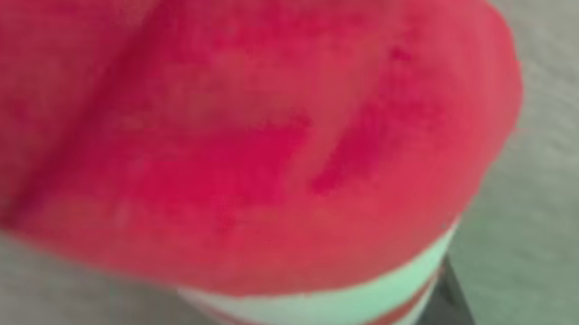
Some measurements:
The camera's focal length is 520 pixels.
From the camera's point of view, is the surface at (501, 176) more than 6 centimetres away? Answer: yep
From the camera's point of view, is the surface at (506, 302) more than 6 centimetres away? Answer: yep
From the camera's point of view, is the surface at (569, 252) more than 19 centimetres away? Answer: nope
From the camera's point of view, is the surface at (480, 250) more than 30 centimetres away? Answer: nope
From the camera's point of view, is the surface at (542, 188) more than 7 centimetres away? Answer: yep
